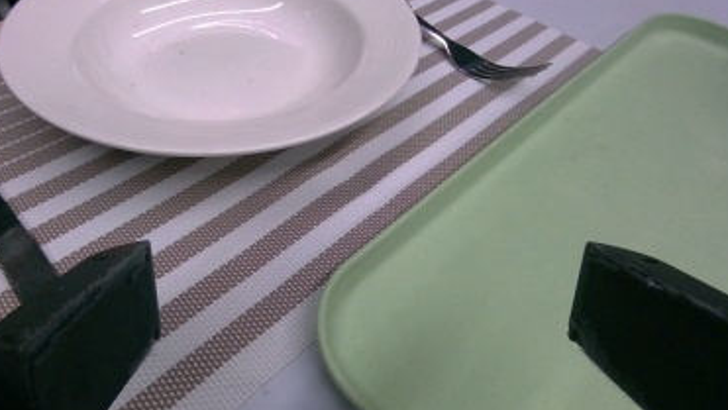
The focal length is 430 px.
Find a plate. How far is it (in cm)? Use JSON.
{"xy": [165, 73], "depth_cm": 23.7}
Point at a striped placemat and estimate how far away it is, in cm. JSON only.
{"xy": [254, 222], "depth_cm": 18.8}
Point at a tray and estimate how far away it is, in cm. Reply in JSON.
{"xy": [460, 369], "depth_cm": 15.2}
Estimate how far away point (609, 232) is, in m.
0.194
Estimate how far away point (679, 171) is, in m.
0.222
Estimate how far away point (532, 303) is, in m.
0.170
